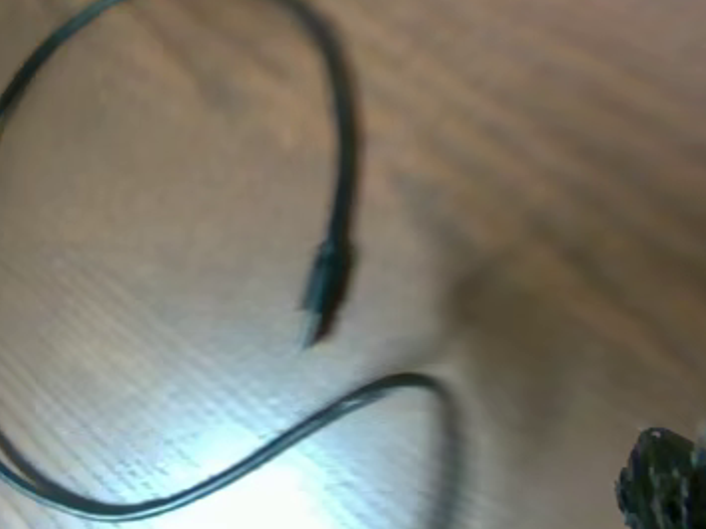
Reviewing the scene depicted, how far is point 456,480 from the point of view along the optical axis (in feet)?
0.654

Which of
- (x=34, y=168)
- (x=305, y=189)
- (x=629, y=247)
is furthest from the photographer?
(x=34, y=168)

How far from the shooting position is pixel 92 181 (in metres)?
0.240

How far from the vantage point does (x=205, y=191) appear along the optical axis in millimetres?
229

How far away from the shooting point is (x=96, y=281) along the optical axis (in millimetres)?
233

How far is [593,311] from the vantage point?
0.653ft

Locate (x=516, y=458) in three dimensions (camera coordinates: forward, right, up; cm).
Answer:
(19.7, 4.8, -5.8)

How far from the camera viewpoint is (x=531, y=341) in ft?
0.660

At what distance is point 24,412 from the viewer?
0.231 meters

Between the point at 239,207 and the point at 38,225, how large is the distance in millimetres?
85

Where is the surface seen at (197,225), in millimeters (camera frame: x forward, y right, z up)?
(228, -56, 14)

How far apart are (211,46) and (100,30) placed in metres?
0.050

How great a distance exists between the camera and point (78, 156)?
243 millimetres

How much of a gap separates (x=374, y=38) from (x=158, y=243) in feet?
0.345

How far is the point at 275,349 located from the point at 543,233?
0.093 m

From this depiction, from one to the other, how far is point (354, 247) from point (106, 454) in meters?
0.116

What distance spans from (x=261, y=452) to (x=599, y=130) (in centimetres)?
14.8

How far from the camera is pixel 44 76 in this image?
0.251m

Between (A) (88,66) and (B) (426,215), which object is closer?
(B) (426,215)

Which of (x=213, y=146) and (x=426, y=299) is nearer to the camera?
(x=426, y=299)

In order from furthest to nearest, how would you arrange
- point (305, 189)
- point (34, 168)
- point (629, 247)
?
point (34, 168), point (305, 189), point (629, 247)

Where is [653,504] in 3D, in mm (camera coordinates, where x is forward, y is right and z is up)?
(91, 40, -32)
